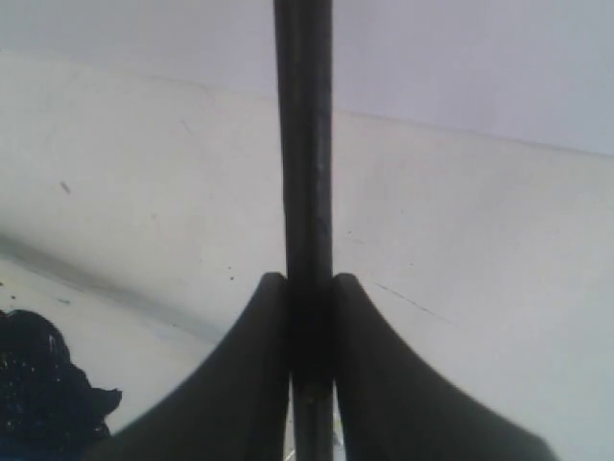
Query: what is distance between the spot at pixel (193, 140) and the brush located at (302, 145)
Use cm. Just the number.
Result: 5.5
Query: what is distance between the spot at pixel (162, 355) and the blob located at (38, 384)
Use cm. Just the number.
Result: 4.4
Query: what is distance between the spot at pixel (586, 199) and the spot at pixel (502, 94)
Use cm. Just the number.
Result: 4.7
